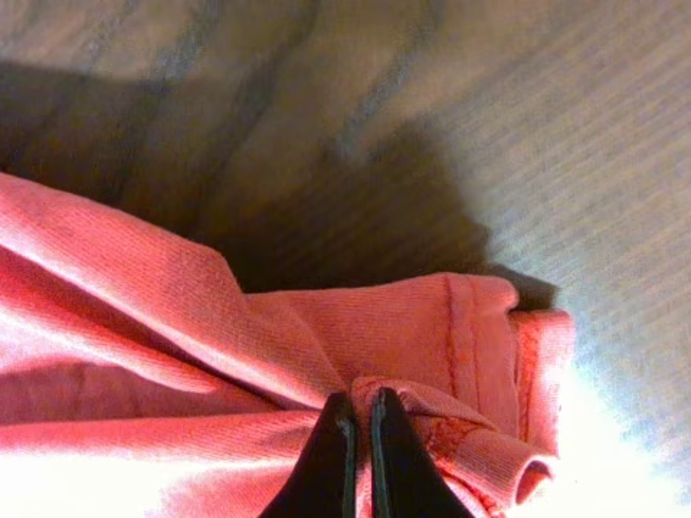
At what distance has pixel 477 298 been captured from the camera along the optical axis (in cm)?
12.0

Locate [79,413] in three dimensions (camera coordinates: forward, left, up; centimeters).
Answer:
(12.7, 7.1, -4.2)

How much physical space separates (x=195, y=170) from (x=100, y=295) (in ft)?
0.13

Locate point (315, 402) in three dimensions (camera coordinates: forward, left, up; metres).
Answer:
(0.112, 0.007, -0.034)

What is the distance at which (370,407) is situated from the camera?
3.74 inches

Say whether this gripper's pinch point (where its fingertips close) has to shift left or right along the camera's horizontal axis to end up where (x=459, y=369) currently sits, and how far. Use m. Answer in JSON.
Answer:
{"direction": "right", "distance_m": 0.026}

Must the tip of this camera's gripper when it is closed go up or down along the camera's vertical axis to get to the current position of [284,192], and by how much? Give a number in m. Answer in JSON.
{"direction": "up", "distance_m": 0.052}

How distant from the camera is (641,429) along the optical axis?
0.15 m

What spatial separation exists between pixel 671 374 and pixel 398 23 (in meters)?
0.13

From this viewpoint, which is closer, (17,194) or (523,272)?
(17,194)

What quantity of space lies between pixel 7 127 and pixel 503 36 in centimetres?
12.9

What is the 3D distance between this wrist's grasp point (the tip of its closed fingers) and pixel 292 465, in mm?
33

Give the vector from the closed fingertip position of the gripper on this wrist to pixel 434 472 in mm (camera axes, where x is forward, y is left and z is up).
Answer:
(-33, -9, 6)

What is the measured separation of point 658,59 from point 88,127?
0.14 m

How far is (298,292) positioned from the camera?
0.12m

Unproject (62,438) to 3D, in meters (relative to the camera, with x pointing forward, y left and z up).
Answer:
(0.124, 0.074, -0.047)

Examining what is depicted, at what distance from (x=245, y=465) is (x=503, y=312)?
0.252 feet

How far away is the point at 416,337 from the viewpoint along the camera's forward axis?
119 millimetres

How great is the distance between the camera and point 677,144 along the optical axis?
0.377 ft

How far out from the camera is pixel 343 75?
11.5cm

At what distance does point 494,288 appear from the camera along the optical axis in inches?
4.84

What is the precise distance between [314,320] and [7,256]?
7.5 centimetres

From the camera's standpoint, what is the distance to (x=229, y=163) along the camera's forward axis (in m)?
0.12
